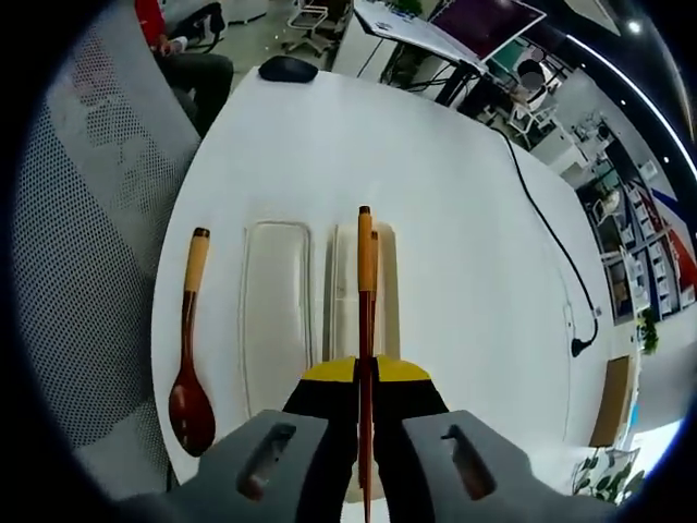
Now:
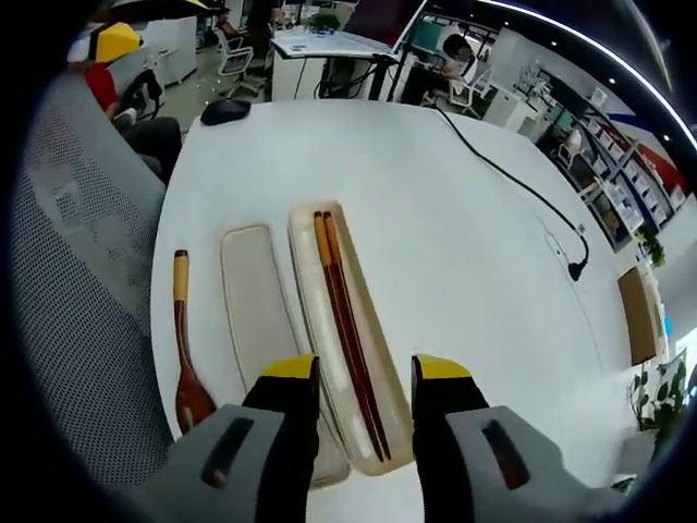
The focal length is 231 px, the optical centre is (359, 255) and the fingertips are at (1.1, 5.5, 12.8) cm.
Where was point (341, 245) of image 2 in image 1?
[382, 277]
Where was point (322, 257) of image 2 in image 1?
[361, 283]
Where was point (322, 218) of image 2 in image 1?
[370, 239]
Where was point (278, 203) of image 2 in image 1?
[324, 202]
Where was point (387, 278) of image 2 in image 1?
[416, 320]
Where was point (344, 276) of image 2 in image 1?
[375, 307]
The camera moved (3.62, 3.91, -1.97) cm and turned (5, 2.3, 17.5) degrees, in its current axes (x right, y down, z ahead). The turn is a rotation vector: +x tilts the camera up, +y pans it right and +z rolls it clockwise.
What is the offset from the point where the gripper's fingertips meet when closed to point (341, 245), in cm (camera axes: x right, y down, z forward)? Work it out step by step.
In image 1: (382, 277)
Lens distortion: small
Without the rotation = (382, 277) rotated by (-5, -2.3, -17.5) degrees = (382, 290)
Shift in y = 290 - 245 = 45 px
Pixels from centre = 290 - 255 = 35 px
Depth = (focal length * move down - pixels from centre * move ahead) / shift = (231 * 3.91 - 35 * (-1.97)) / 45 = (903.21 - (-68.95)) / 45 = 972.16 / 45 = 21.6 cm
Right of the camera = (x - centre x) * depth / focal length = (341 - 359) * 21.6 / 231 = -1.7 cm
Down from the camera = (y - centre y) * depth / focal length = (245 - 255) * 21.6 / 231 = -0.9 cm
From the fingertips = (right, down, depth) - fingertips = (-1.7, -0.9, 21.6) - (1.1, 5.5, 12.8) = (-2.8, -6.4, 8.8) cm
Would closing now pinch that exact spot? no
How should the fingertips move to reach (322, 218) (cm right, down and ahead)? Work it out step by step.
In image 1: (370, 239)
Lens distortion: small
Without the rotation = (370, 239) rotated by (-5, -2.3, -17.5) degrees = (359, 258)
Shift in y = 258 - 218 = 40 px
Pixels from centre = 258 - 255 = 3 px
Depth = (focal length * move down - pixels from centre * move ahead) / shift = (231 * 3.91 - 3 * (-1.97)) / 40 = (903.21 - (-5.91)) / 40 = 909.12 / 40 = 22.7 cm
Right of the camera = (x - centre x) * depth / focal length = (322 - 359) * 22.7 / 231 = -3.6 cm
Down from the camera = (y - centre y) * depth / focal length = (218 - 255) * 22.7 / 231 = -3.6 cm
From the fingertips = (right, down, depth) - fingertips = (-3.6, -3.6, 22.7) - (1.1, 5.5, 12.8) = (-4.7, -9.1, 9.9) cm
Would closing now pinch that exact spot? no
